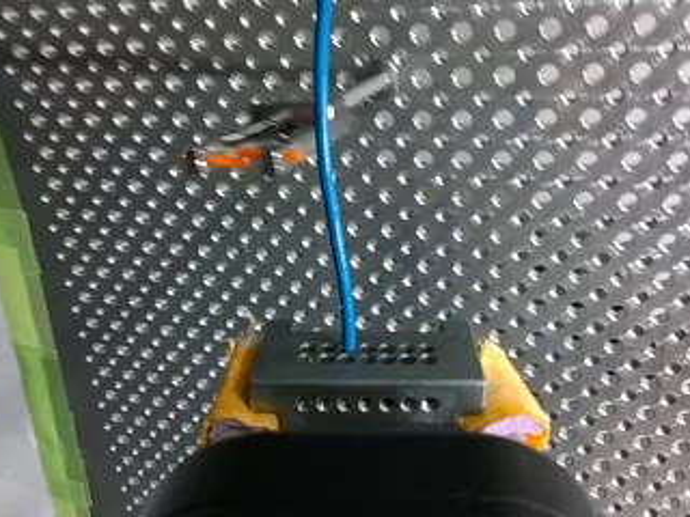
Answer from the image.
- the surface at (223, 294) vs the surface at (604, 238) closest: The surface at (604, 238).
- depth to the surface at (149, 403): 0.47 metres.
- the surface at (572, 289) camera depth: 0.34 metres.
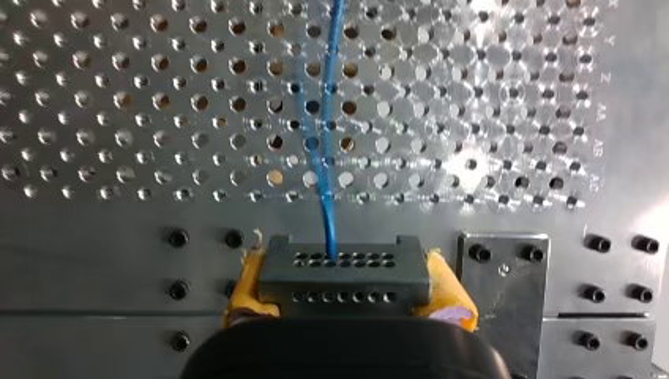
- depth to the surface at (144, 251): 0.26 metres.
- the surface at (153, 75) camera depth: 0.25 metres.
